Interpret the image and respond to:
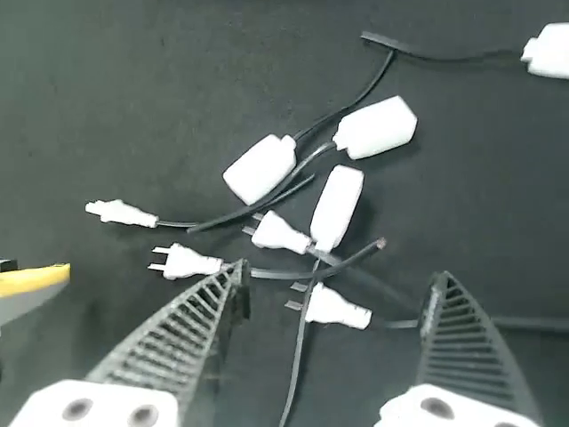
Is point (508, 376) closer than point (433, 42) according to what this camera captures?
Yes

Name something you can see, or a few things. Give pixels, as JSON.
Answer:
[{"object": "cords", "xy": [268, 200]}]

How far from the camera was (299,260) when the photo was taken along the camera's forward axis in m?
0.278

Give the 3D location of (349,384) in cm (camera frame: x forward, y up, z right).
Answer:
(24.4, -10.6, 4.2)

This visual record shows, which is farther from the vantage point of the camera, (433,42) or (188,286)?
(433,42)

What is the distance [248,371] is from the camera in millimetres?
257

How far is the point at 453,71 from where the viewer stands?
0.320 m

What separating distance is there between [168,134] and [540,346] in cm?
30.3

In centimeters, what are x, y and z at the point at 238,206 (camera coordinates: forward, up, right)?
(30.3, 0.1, -3.1)

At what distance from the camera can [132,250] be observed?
1.000ft

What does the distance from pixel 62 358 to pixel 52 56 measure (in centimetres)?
29.7

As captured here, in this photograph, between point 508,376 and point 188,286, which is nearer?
point 508,376

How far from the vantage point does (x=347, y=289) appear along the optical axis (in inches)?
10.45

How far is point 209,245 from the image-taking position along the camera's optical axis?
29.5 centimetres

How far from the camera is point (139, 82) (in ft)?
1.225

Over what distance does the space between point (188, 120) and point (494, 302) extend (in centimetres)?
26.6

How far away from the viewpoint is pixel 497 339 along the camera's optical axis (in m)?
0.094

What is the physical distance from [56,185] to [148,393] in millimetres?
318
